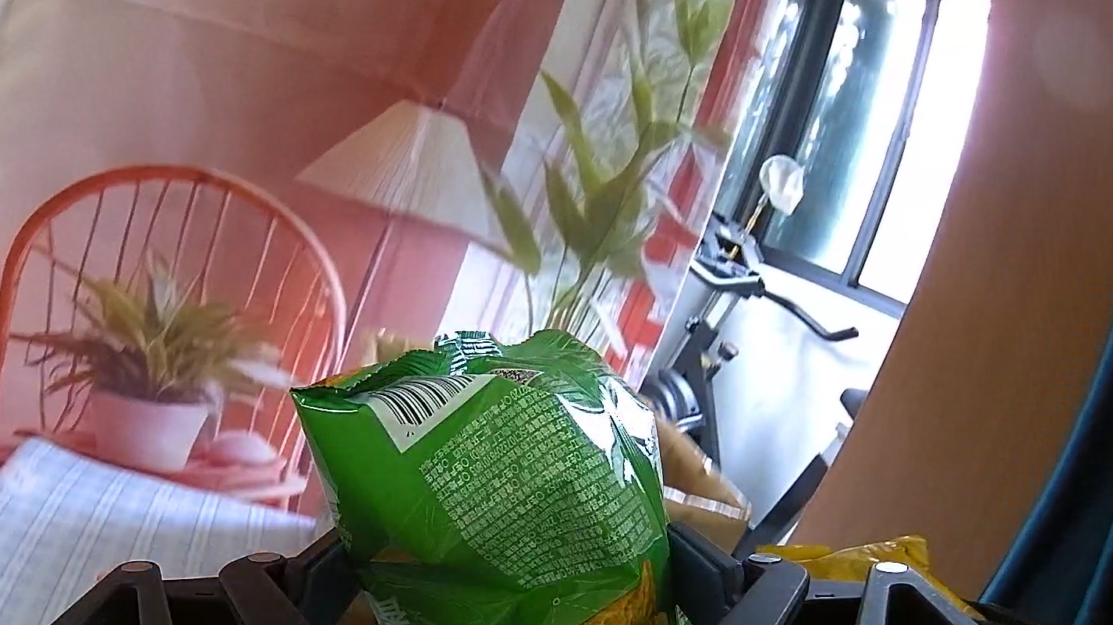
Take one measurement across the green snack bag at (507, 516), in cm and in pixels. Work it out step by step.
Physical size ≈ 6.9 cm
Edge pixels: (339, 537), (662, 497)
Apparent size = √((662 − 339)² + (537 − 497)²) = 325 px
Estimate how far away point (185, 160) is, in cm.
45.5
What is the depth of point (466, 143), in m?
0.599
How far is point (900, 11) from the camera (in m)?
1.385
